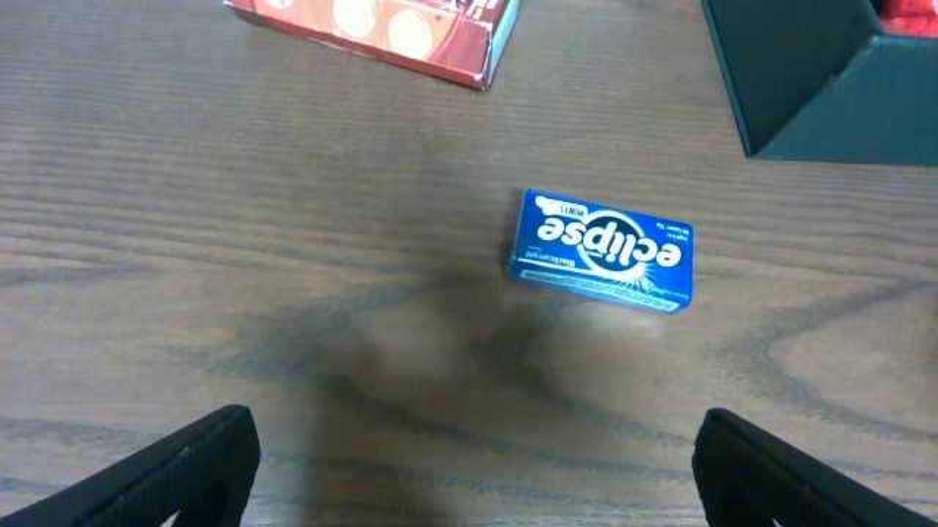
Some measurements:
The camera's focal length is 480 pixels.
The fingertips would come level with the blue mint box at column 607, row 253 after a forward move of 4 inches.
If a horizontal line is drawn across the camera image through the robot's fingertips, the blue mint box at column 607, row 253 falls above it.
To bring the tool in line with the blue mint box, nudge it right.
